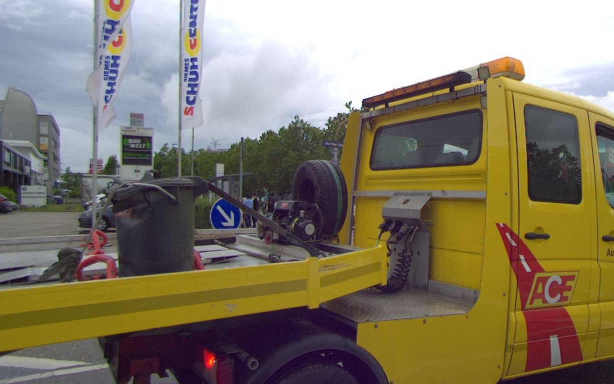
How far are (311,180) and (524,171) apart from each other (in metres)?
1.46

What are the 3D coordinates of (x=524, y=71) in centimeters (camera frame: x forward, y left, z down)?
(320, -145, -78)

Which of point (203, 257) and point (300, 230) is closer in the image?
point (203, 257)

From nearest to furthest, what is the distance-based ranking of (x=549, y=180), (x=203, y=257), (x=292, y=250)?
(x=203, y=257) < (x=292, y=250) < (x=549, y=180)

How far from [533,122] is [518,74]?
1.41 feet

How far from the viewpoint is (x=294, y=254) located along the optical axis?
8.68 feet

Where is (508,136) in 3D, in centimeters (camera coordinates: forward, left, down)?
(312, -132, -35)

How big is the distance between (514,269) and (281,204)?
1575 mm

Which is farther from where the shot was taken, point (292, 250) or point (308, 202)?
point (308, 202)

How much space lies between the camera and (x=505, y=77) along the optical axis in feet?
10.6

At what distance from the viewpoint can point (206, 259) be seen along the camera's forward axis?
2.88 m

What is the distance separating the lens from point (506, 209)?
3.09 metres

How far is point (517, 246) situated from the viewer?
10.2 ft

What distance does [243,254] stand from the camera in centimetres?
305

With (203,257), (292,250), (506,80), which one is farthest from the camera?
(506,80)

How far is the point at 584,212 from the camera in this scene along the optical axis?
3438mm

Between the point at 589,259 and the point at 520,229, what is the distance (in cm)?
81

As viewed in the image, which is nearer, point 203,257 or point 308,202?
point 203,257

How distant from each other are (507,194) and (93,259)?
244cm

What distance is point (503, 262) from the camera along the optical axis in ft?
9.96

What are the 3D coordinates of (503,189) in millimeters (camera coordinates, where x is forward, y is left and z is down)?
(3096, -1275, -19)

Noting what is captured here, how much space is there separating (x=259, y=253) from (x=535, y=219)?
73.0 inches

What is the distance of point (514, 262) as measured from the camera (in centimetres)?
307
